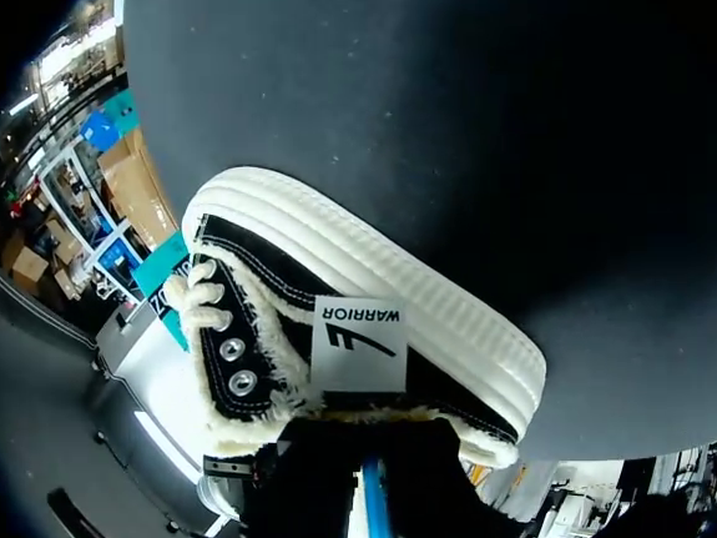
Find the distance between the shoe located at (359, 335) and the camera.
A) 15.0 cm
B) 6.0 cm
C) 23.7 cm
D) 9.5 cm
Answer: D
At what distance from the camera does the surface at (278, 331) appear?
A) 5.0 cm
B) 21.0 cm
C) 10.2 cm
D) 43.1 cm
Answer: C
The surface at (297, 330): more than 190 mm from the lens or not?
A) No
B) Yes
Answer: A
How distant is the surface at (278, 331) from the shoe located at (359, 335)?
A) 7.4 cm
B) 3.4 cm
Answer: B
